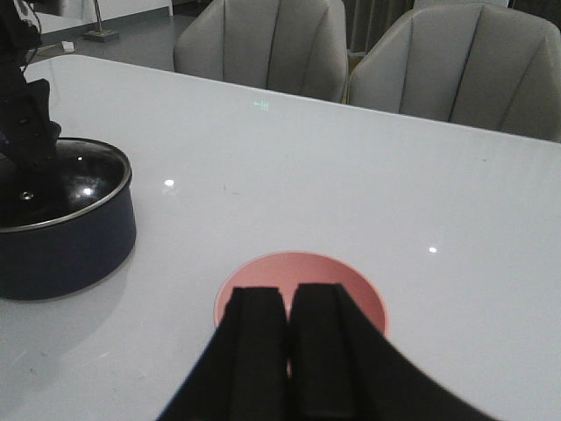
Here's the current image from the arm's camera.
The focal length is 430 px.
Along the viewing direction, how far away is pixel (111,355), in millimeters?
Close to 363 millimeters.
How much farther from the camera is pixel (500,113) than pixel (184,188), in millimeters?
by 397 millimeters
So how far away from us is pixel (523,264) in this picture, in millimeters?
I'd say 482 millimeters.
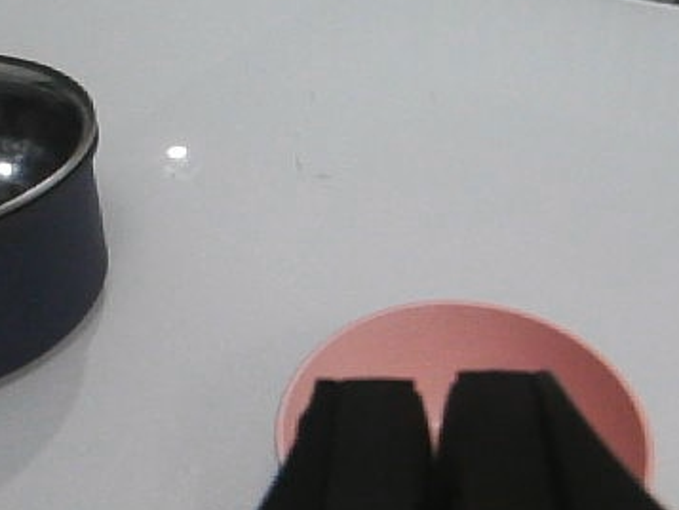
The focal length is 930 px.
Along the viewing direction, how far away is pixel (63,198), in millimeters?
Close to 419 millimeters.
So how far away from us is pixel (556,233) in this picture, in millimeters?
I'd say 533 millimeters.
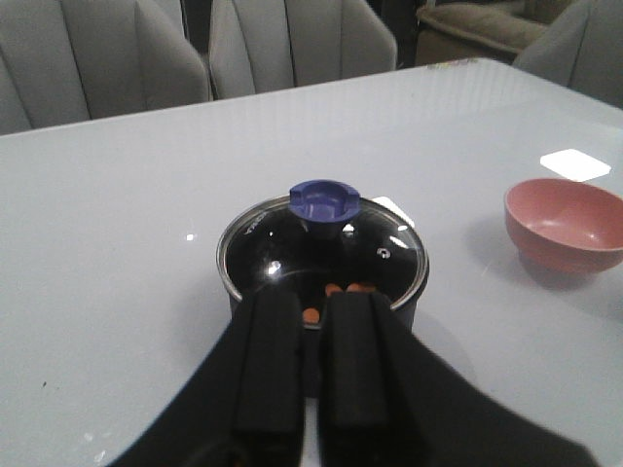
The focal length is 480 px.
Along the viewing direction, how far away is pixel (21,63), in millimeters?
Close to 971 millimeters.
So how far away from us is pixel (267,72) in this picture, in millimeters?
I'd say 1207 millimeters.
